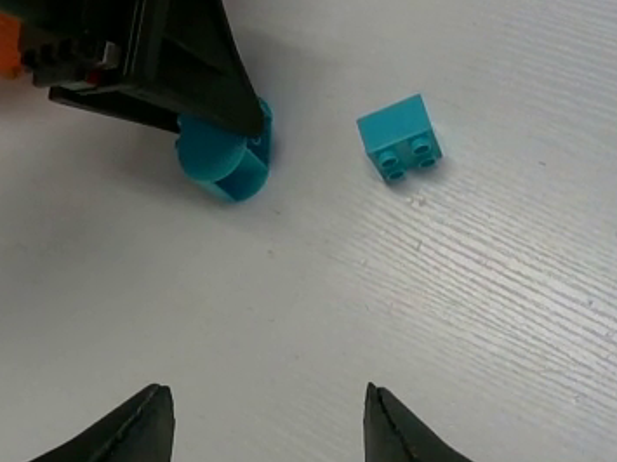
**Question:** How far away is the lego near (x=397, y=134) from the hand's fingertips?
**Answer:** 0.199 meters.

